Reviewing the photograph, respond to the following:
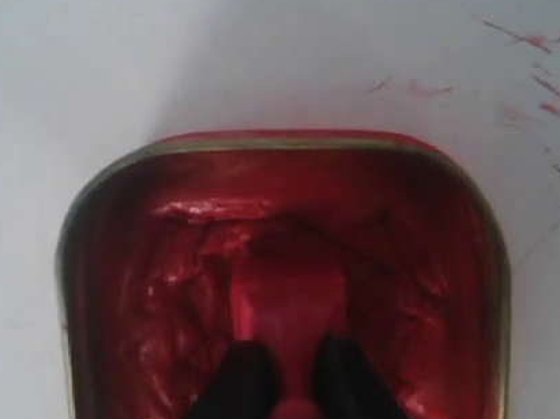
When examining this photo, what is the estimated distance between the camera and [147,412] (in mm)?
141

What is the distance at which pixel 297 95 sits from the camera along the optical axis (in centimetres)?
13.8

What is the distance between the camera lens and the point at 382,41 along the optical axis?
0.442 feet

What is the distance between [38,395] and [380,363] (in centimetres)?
8.1

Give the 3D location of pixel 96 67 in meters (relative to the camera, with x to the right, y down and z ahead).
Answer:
(-0.039, -0.030, 0.141)

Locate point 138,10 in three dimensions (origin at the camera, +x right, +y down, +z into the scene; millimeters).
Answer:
(-29, -41, 139)

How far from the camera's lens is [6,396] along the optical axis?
0.158 metres

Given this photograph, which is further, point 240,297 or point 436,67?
point 436,67

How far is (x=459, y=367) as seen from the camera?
0.439 ft

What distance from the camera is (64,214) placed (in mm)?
148

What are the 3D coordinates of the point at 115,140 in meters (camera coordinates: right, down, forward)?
(-0.035, -0.015, 0.144)

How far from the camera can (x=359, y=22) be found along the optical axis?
135 mm

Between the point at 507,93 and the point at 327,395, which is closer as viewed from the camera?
the point at 327,395

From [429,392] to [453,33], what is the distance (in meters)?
0.072

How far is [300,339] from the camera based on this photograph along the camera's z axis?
106 millimetres

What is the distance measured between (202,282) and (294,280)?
0.030 metres

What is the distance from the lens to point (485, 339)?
5.29 inches

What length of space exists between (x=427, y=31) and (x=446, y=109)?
0.052ft

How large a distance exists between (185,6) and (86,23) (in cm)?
2.1

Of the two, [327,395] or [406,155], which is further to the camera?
[406,155]
